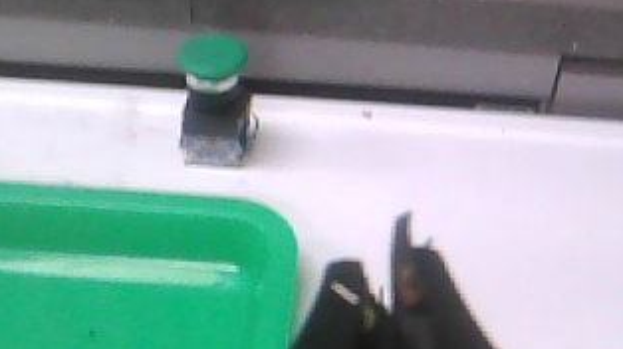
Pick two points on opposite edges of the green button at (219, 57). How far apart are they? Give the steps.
True span ≈ 3.7 cm
Endpoints: (177, 57), (247, 57)
Span in the image = 247 − 177 = 70 px
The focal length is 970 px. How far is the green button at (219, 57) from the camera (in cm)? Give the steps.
Depth = focal length × true span ÷ span in the image = 970 × 3.7 ÷ 70 = 51.3 cm
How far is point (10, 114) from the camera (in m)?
0.592
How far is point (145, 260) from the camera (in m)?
0.504
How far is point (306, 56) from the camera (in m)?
0.615
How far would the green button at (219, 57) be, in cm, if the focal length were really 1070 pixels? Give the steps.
Depth = focal length × true span ÷ span in the image = 1070 × 3.7 ÷ 70 = 56.6 cm
